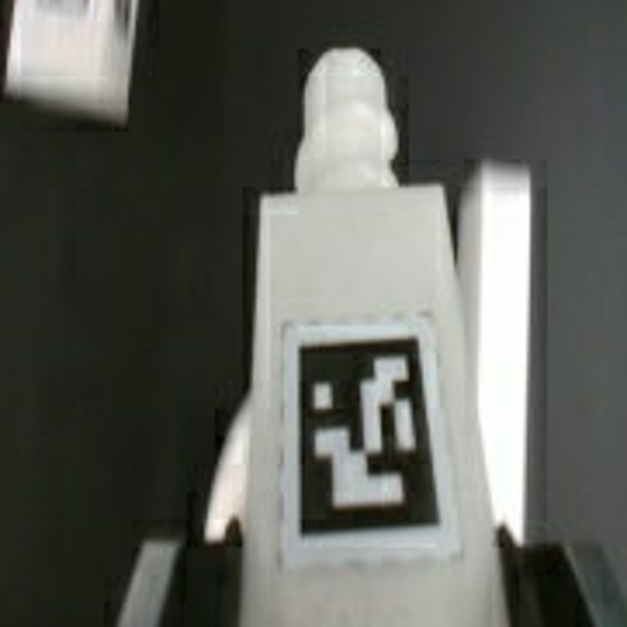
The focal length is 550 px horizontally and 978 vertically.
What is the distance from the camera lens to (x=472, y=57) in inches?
10.18

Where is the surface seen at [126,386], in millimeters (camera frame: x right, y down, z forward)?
(-79, 17, 236)

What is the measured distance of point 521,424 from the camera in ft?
0.706

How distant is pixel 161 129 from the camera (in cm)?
24.6

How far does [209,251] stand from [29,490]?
0.091m

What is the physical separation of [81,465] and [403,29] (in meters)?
0.180

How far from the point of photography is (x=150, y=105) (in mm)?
247

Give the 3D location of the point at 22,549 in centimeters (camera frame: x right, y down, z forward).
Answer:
(-11.8, 5.4, 22.9)

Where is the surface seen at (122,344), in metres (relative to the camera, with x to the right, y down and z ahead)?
(-0.081, 0.007, 0.237)

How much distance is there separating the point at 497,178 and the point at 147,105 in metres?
0.153

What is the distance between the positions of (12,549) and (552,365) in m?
0.236

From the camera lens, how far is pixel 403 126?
0.253 m

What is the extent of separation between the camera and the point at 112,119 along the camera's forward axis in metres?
0.245

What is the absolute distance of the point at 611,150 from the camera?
25.9 cm

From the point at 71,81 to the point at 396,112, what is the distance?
0.454 ft

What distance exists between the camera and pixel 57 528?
23.0cm

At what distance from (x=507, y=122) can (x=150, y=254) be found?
16.8 cm

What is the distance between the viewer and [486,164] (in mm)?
254
